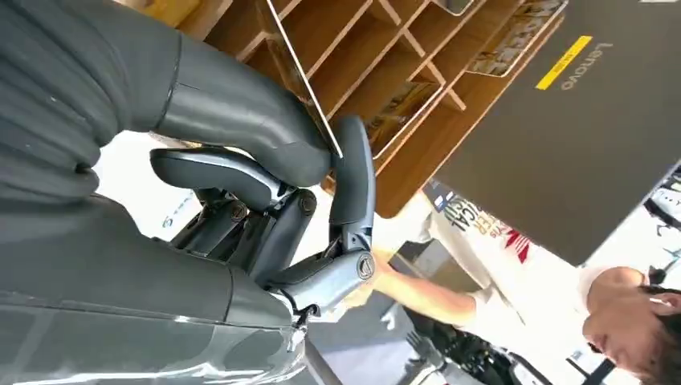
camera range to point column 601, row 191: 0.280 m
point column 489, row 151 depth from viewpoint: 0.366 m
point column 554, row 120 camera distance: 0.338 m
